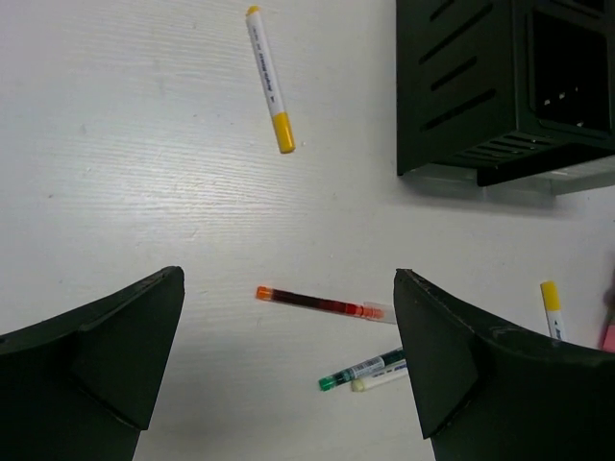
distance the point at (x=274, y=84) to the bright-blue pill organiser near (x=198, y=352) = Not in frame.
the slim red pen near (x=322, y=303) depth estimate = 31.2 centimeters.
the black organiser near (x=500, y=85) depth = 24.9 centimeters.
